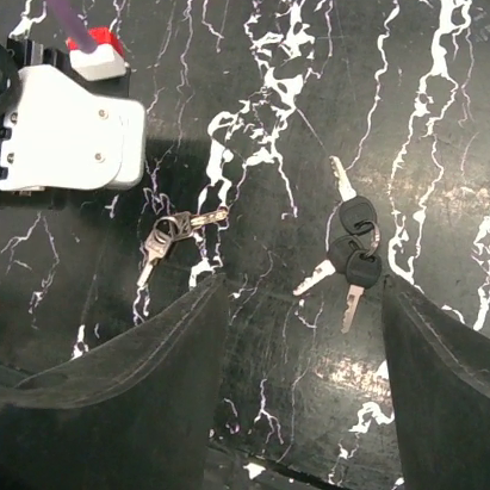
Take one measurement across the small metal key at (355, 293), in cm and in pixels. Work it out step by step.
True span ≈ 4.9 cm
Endpoints: (343, 331), (368, 258)
Span in the image = √((368 − 343)² + (331 − 258)²) = 77 px
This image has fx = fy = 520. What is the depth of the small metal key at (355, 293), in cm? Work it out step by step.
Distance = focal length × true span / span in the image = 520 × 4.9 / 77 = 33.1 cm
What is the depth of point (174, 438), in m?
0.09
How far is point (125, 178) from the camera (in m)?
0.24
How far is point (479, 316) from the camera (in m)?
0.31
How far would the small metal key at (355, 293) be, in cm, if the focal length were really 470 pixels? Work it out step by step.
Distance = focal length × true span / span in the image = 470 × 4.9 / 77 = 29.9 cm
